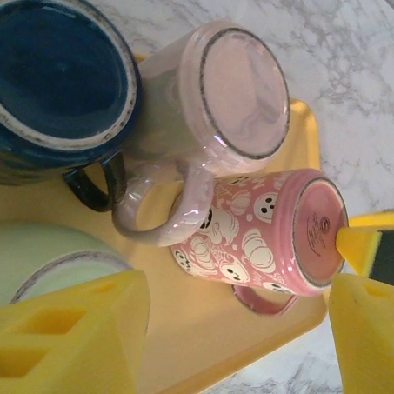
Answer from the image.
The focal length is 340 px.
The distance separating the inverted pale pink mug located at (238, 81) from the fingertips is 12.2 centimetres.
